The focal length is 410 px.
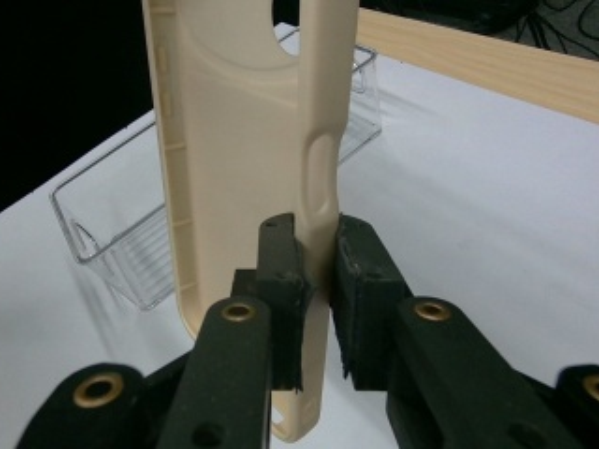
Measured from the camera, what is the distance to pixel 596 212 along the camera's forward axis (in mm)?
263

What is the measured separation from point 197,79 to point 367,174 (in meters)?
0.237

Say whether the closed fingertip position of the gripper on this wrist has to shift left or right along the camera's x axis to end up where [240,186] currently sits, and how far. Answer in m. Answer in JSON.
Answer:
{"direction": "left", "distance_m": 0.019}

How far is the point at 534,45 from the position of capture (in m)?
1.347

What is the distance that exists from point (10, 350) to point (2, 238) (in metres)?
0.145

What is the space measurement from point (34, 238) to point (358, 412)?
1.139ft

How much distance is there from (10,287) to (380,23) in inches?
19.59

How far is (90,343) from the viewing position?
0.295 meters

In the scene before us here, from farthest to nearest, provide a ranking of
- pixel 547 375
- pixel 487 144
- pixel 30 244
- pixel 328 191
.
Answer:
pixel 30 244, pixel 487 144, pixel 547 375, pixel 328 191

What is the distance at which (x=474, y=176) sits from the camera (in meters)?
0.303

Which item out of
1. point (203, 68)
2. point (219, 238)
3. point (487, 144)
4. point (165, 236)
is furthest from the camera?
point (165, 236)

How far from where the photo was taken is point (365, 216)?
306 millimetres

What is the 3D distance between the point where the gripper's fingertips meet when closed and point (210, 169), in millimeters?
38

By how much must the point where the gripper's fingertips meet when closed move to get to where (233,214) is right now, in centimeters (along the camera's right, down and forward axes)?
(-2.2, -0.9, 0.7)

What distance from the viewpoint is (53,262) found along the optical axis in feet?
1.179

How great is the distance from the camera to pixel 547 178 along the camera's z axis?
28.6 centimetres

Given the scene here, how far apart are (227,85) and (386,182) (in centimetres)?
23.8

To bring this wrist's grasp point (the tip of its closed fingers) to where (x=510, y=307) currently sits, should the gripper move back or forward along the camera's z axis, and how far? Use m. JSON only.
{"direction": "forward", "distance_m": 0.127}

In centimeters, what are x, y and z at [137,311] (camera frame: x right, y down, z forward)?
(-12.4, 6.6, 30.3)

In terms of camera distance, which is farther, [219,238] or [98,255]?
[98,255]

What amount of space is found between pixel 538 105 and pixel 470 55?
12.3cm

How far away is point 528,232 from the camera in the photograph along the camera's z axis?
0.871 feet

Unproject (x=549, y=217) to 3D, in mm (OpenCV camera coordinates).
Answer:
(160, -4, 269)

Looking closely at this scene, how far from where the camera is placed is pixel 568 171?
0.286m

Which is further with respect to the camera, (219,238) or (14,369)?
(14,369)

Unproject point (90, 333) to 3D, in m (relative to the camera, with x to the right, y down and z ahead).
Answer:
(-0.159, 0.083, 0.301)

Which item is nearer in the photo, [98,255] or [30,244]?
[98,255]
